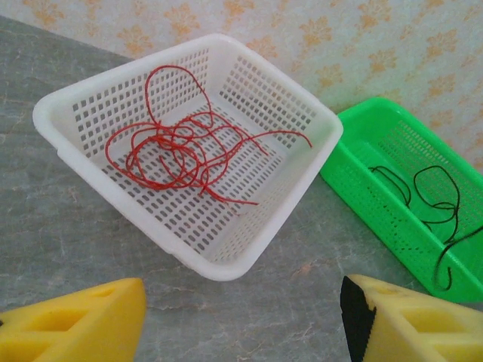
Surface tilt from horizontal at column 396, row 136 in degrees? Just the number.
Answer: 79
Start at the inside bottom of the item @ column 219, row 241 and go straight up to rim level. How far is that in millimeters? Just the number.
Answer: 100
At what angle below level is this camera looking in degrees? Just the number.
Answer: 49
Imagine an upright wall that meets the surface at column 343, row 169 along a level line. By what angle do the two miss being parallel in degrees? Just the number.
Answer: 19
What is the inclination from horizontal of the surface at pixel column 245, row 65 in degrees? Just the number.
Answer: 78
